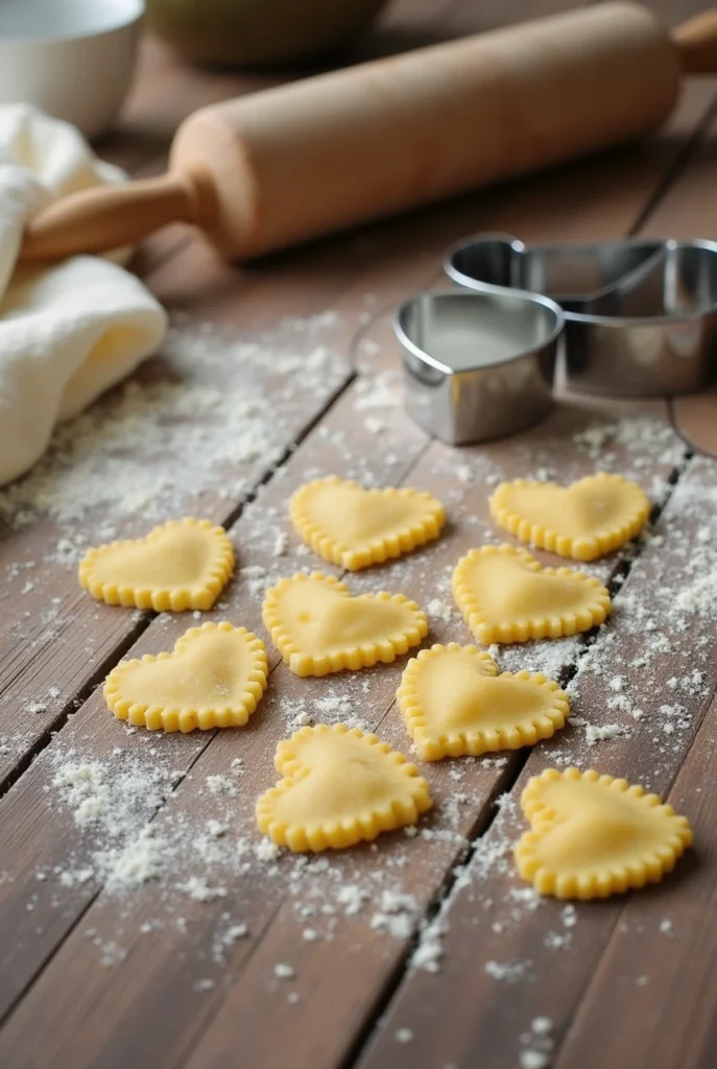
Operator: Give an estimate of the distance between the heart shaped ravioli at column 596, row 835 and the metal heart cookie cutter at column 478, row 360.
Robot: I get 10.1in.
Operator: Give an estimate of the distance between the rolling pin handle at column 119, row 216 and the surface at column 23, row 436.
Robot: I get 5.7in.
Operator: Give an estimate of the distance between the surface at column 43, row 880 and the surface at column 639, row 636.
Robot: I get 8.5in.
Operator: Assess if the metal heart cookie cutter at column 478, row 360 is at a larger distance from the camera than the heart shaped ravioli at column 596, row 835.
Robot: yes
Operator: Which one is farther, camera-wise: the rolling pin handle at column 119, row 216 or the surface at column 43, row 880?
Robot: The farther one is the rolling pin handle at column 119, row 216.
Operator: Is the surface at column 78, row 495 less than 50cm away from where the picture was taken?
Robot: no
